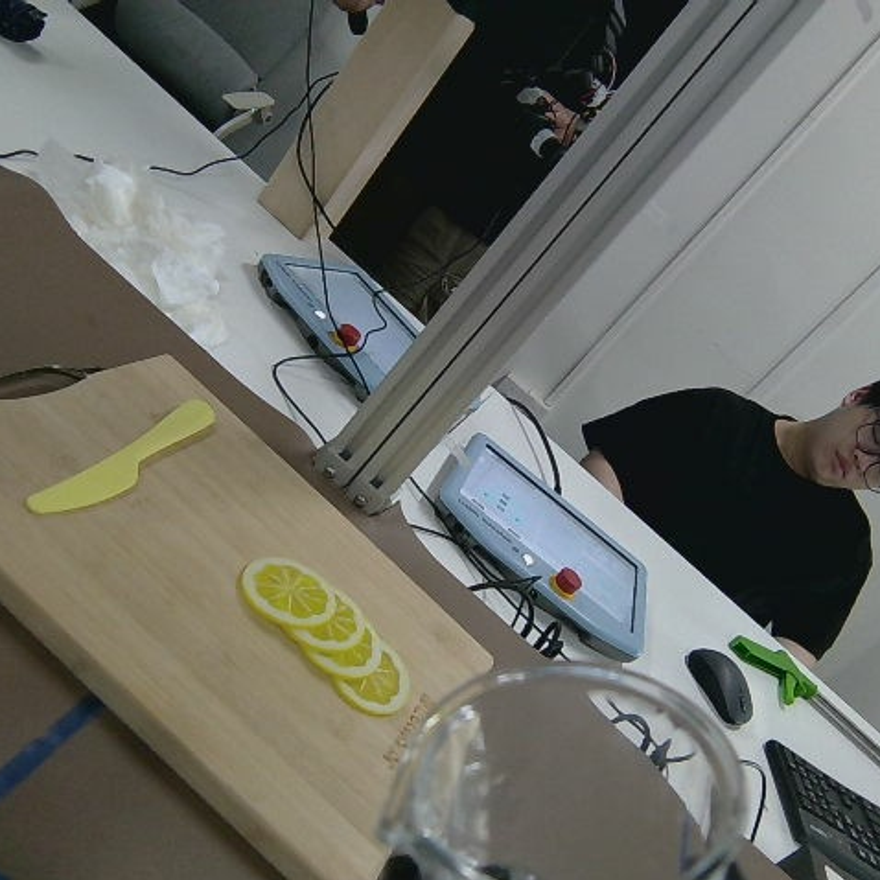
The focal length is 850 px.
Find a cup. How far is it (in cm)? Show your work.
Pixel: (562, 772)
Opposite edges: (396, 773), (741, 773)
Apparent size = 741 - 396 = 345 px
Actual size ≈ 5.1 cm
Depth = focal length × actual size / apparent size = 850 × 5.1 / 345 = 12.6 cm
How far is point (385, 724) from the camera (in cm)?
49.7
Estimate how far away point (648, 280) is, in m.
2.450
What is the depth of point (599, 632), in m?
0.939
